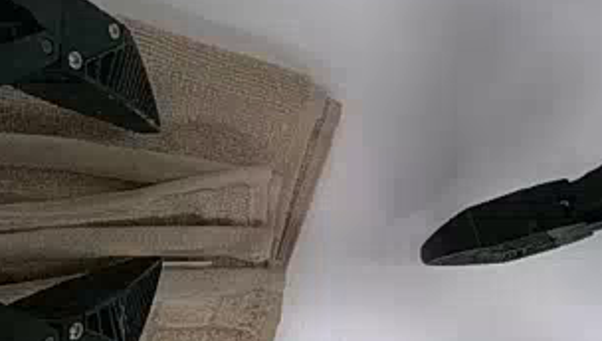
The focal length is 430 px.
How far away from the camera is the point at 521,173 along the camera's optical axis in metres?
0.329

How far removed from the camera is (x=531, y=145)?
32.6cm

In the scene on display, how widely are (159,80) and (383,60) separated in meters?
0.133

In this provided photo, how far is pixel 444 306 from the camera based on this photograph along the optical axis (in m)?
0.342

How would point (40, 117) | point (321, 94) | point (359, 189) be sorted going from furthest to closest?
point (359, 189), point (321, 94), point (40, 117)

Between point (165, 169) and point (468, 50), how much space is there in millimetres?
207

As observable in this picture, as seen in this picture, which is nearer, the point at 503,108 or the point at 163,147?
the point at 163,147

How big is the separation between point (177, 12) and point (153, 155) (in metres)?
0.073

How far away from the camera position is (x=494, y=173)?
0.320 metres

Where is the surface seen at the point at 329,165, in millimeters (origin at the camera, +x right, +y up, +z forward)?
(18, 3, 273)

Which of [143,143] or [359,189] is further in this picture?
[359,189]

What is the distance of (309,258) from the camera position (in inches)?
11.29

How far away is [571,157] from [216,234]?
0.293 metres

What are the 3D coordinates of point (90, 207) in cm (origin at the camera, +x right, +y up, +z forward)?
(-9.4, -1.7, 19.4)

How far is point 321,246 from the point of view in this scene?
0.943ft

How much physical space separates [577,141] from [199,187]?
303 mm

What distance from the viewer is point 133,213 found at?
0.203 m

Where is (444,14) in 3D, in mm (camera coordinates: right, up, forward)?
(90, 97, 271)

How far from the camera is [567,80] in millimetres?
320

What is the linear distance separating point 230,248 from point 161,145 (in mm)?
62

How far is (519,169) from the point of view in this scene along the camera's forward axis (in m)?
0.327

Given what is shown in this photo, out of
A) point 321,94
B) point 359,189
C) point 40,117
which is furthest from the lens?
point 359,189

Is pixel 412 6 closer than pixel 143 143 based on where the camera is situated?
No
